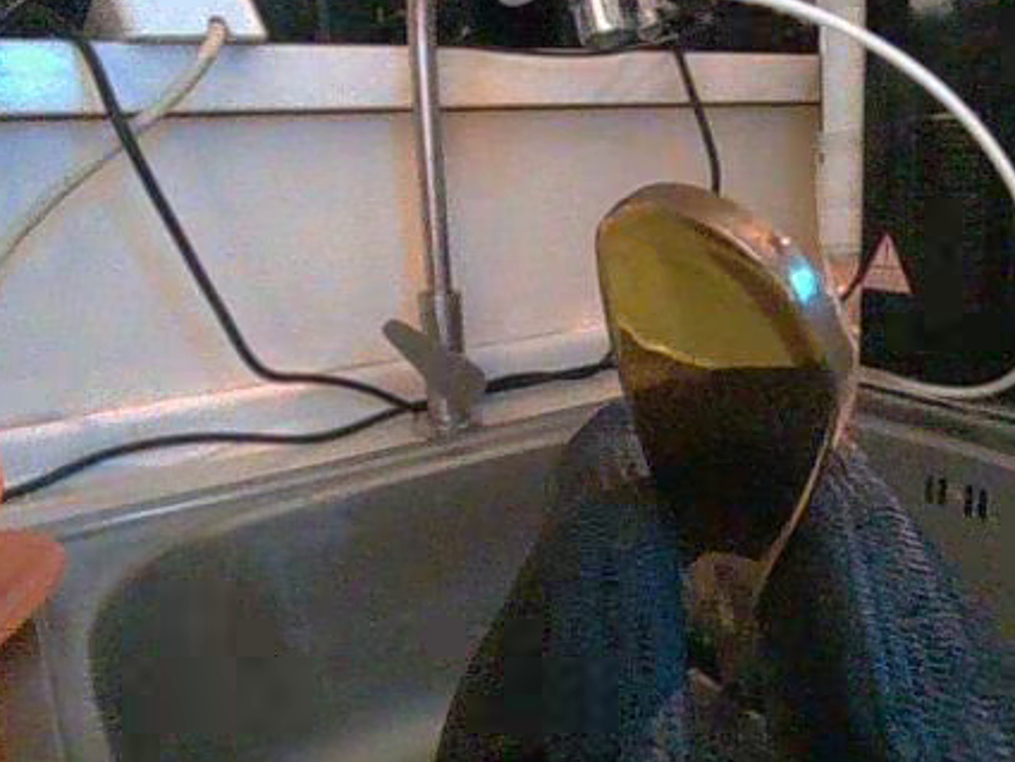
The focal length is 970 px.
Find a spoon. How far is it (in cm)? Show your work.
Position in the image: (724, 364)
Endpoints: (646, 446), (852, 386)
Size in pixels = sqrt((852 - 646)**2 + (446 - 386)**2) = 215 px
Real size ~ 1.8 cm
Distance = focal length * real size / size in pixels = 970 * 1.8 / 215 = 8.1 cm
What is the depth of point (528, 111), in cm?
65.6
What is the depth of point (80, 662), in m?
0.368
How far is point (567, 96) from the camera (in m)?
0.647
